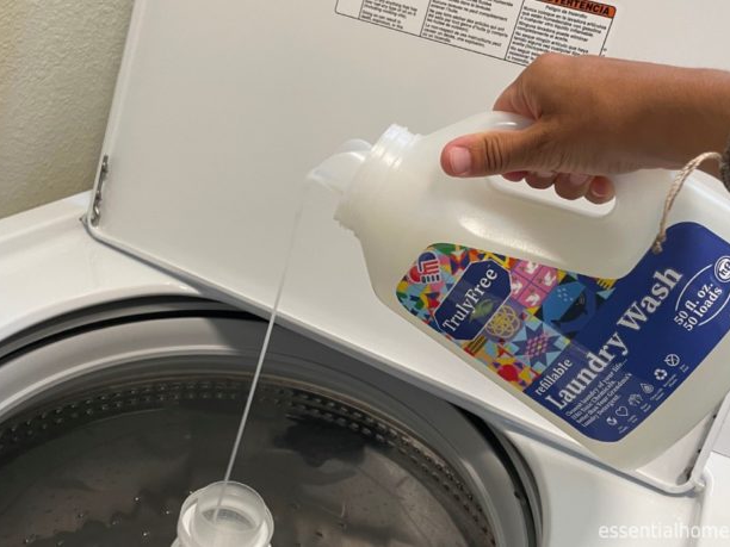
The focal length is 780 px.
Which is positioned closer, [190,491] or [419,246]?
[419,246]

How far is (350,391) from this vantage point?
1056 millimetres

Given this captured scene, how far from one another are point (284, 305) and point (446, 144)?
0.38 m

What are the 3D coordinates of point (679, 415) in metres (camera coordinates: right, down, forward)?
(0.27, 0.12, 0.68)

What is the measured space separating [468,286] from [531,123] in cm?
15

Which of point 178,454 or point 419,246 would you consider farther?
point 178,454

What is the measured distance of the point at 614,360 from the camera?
2.20 feet

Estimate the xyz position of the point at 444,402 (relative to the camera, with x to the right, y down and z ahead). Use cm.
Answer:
(10, 16, 99)

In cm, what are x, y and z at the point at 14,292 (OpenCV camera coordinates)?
(-39, 2, 87)

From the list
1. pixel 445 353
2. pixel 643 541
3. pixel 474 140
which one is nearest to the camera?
pixel 474 140

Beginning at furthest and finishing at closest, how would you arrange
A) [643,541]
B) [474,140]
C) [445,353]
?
[445,353] > [643,541] > [474,140]

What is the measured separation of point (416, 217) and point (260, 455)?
19.1 inches

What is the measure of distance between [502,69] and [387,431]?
50 centimetres

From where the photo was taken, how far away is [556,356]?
69 centimetres

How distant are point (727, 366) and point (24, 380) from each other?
0.74 metres

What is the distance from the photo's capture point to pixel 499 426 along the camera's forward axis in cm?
87

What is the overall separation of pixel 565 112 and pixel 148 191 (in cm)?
59

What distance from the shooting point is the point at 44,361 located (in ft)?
2.99

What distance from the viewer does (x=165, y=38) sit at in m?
0.96

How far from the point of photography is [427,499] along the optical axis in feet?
3.19

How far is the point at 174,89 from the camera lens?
96 centimetres

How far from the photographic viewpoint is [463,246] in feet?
2.17
